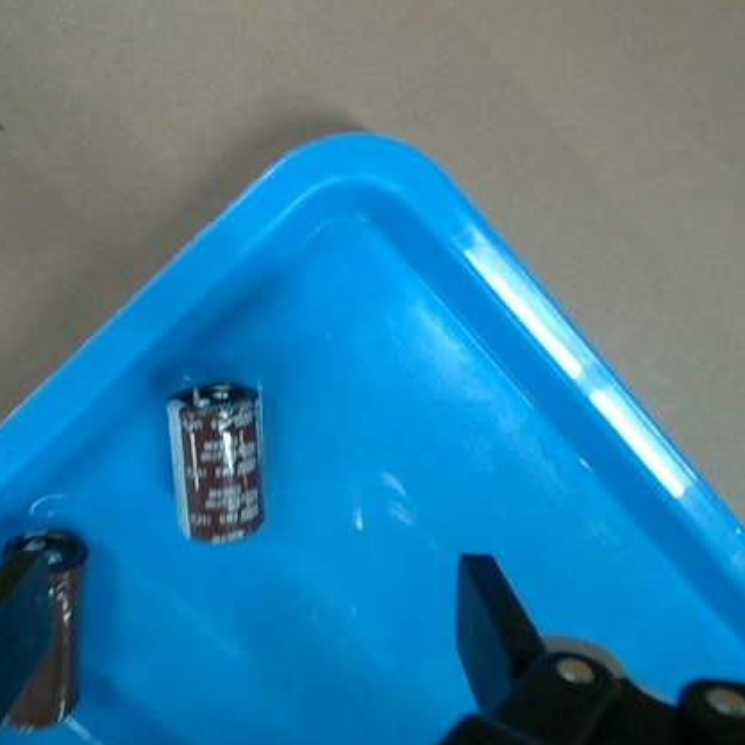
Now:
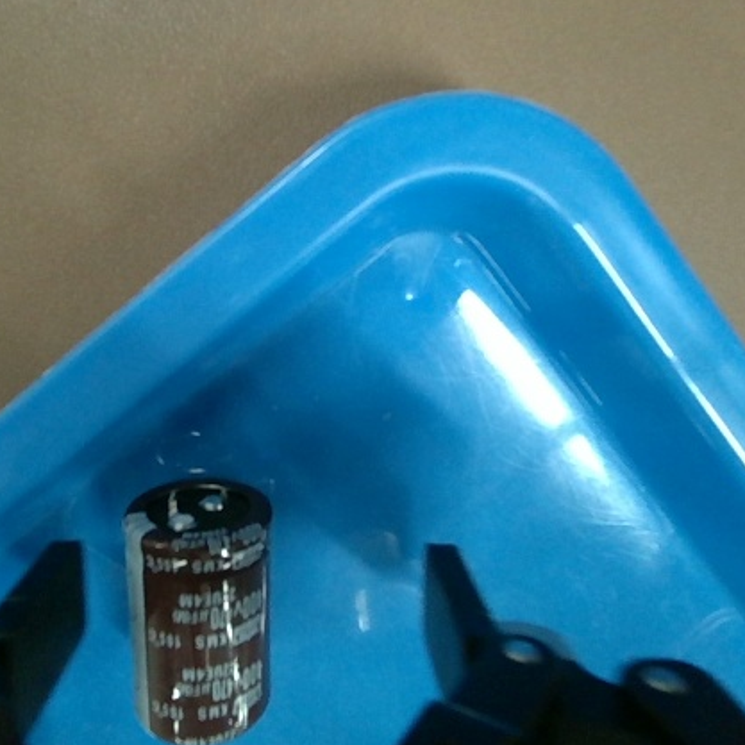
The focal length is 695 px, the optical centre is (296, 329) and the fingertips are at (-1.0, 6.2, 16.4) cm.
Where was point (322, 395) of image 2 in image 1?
[286, 323]
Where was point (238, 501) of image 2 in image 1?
[237, 392]
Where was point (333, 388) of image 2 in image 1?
[293, 318]
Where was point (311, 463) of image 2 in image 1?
[284, 369]
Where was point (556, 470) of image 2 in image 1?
[441, 366]
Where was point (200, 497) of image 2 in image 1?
[213, 392]
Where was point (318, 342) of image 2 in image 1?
[282, 288]
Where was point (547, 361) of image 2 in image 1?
[428, 295]
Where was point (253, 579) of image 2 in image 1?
[248, 434]
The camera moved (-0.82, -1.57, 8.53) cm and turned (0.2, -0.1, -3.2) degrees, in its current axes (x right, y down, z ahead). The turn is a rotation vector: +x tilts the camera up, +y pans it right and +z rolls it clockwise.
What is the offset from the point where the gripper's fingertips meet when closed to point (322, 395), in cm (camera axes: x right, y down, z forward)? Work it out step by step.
In image 1: (286, 323)
Lens distortion: small
Without the rotation = (286, 323) rotated by (-0.2, 0.1, 3.2) degrees = (287, 325)
Disparity in y = 325 - 395 = -70 px
Pixels from centre = 325 - 329 = -4 px
Depth = (focal length × move down - pixels from centre × move ahead) / disparity = (695 × (-1.57) - (-4) × 8.53) / (-70) = (-1091.15 - (-34.12)) / (-70) = -1057.03 / (-70) = 15.1 cm
Right of the camera = (x - centre x) × depth / focal length = (322 - 296) × 15.1 / 695 = 0.6 cm
Down from the camera = (y - centre y) × depth / focal length = (395 - 329) × 15.1 / 695 = 1.4 cm
Offset = (right, down, depth) - fingertips = (0.6, 1.4, 15.1) - (-1.0, 6.2, 16.4) = (1.6, -4.8, -1.3) cm
Between the fingers? no
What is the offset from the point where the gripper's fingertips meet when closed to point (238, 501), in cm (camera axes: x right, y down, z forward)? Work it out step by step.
In image 1: (237, 392)
Lens distortion: small
Without the rotation = (237, 392) rotated by (-0.2, 0.1, 3.2) degrees = (235, 391)
Disparity in y = 391 - 501 = -110 px
Pixels from centre = 391 - 329 = 62 px
Depth = (focal length × move down - pixels from centre × move ahead) / disparity = (695 × (-1.57) - 62 × 8.53) / (-110) = (-1091.15 - 528.86) / (-110) = -1620.01 / (-110) = 14.7 cm
Right of the camera = (x - centre x) × depth / focal length = (238 - 296) × 14.7 / 695 = -1.2 cm
Down from the camera = (y - centre y) × depth / focal length = (501 - 329) × 14.7 / 695 = 3.6 cm
Offset = (right, down, depth) - fingertips = (-1.2, 3.6, 14.7) - (-1.0, 6.2, 16.4) = (-0.2, -2.6, -1.7) cm
Between the fingers? no
